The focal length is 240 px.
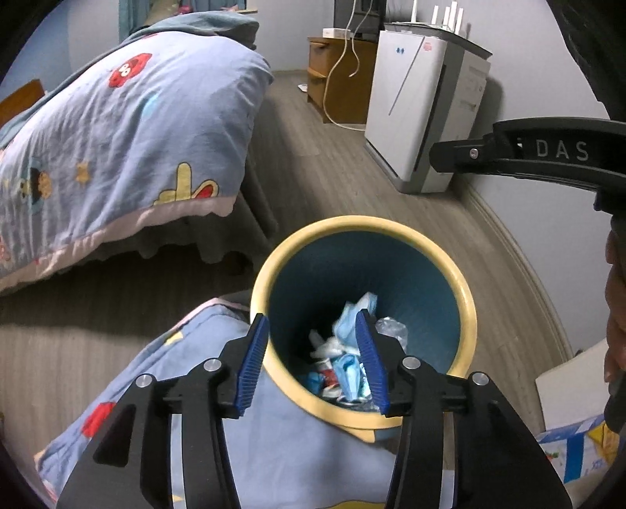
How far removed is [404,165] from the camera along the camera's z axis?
29.00 inches

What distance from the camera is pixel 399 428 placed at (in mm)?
169

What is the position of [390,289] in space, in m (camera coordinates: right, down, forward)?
(0.130, 0.053, 0.389)

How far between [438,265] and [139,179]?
1.261ft

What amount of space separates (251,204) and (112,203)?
247mm

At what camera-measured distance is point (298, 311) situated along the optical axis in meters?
0.365

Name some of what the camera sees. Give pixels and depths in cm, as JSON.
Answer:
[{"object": "bin", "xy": [468, 297], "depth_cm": 25.0}]

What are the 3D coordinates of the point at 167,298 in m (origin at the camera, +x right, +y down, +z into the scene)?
(-0.360, 0.099, 0.514)

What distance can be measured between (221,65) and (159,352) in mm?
339

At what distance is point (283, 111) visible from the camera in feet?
4.203

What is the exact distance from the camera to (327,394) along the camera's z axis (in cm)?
35.2

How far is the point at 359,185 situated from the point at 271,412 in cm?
76.9

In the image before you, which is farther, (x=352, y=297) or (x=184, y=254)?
(x=184, y=254)

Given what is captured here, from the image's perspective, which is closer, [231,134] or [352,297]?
[231,134]

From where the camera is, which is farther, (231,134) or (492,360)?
(492,360)

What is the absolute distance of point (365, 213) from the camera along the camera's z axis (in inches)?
28.51

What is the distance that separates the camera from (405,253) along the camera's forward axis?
1.068 ft

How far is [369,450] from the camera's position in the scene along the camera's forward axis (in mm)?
177
